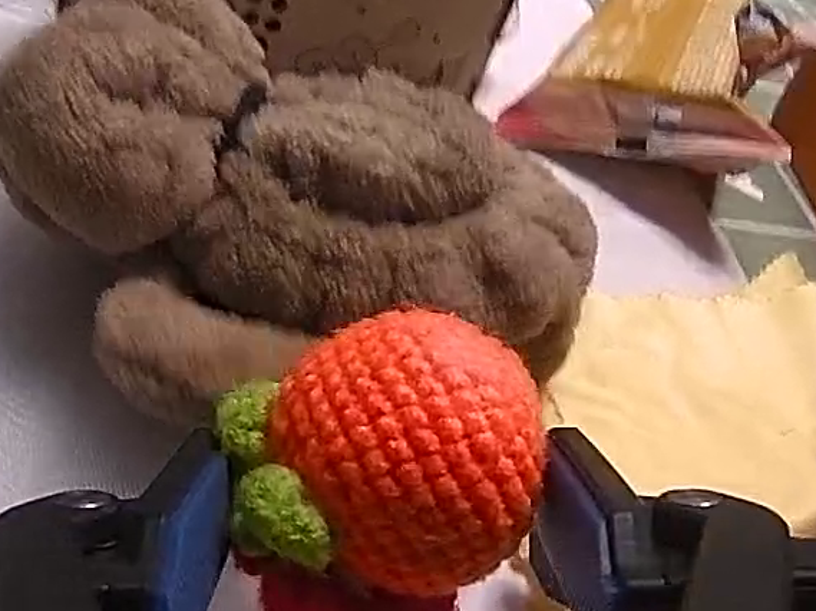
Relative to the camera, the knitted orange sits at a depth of 0.130 m.
